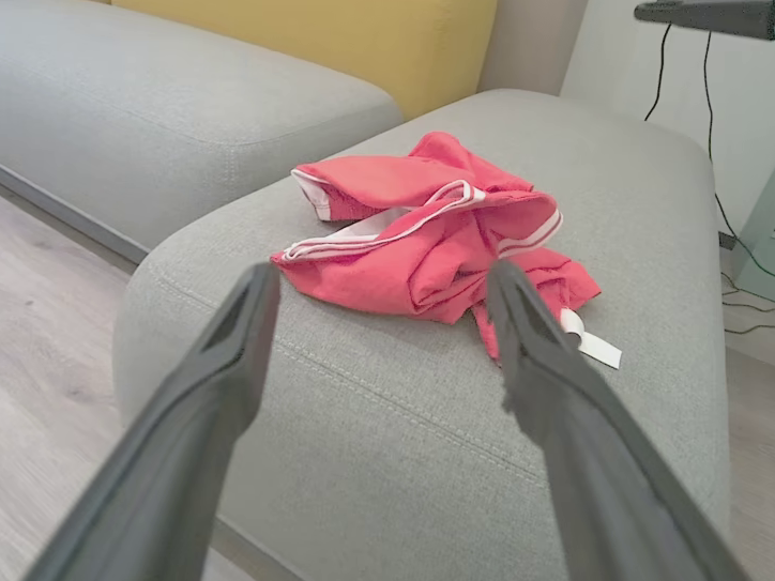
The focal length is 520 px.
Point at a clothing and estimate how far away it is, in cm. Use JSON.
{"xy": [410, 241], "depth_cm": 41.0}
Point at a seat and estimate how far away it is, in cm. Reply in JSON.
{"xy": [378, 413], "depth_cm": 38.7}
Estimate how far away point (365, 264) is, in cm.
41.2
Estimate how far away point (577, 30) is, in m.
1.38
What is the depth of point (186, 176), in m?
0.78
